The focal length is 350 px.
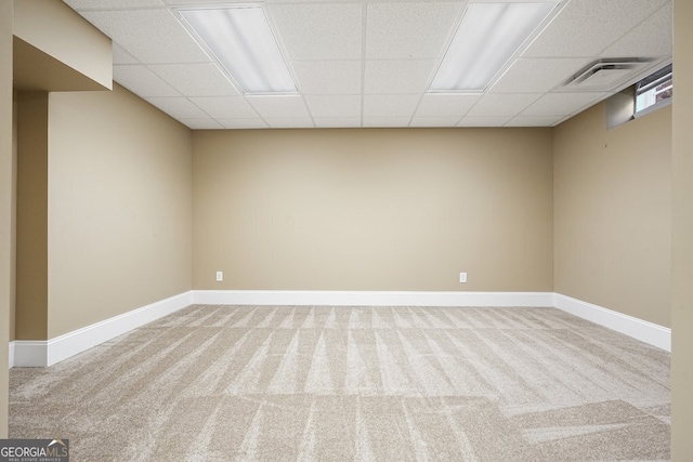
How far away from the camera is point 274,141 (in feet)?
16.8

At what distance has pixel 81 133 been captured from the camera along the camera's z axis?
306 centimetres

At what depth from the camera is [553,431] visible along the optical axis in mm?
1837

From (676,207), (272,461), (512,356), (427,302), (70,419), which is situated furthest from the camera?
(427,302)

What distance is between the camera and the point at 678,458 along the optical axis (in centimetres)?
121

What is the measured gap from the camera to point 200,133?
5199 millimetres

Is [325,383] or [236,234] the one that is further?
[236,234]

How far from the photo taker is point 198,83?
3482mm

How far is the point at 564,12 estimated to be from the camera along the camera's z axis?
234 cm

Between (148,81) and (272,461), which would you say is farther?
(148,81)

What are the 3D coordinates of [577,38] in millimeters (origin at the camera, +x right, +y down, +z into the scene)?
(1763, -1470, 2639)

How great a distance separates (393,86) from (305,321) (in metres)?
2.79

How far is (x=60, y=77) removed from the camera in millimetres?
2486

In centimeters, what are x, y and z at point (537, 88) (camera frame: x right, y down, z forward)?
(198, -148, 359)

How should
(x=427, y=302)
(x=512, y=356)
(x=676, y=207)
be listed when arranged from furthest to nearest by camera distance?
(x=427, y=302) → (x=512, y=356) → (x=676, y=207)

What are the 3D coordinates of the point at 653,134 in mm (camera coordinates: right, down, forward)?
(2950, -926, 3324)

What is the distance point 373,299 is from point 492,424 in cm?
316

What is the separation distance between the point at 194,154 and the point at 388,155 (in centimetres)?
291

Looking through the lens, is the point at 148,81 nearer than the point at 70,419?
No

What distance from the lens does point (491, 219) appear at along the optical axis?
5.07 meters

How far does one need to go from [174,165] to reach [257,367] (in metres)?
3.27

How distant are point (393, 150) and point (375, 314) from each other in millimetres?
2367

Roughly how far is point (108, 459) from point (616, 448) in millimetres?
2417
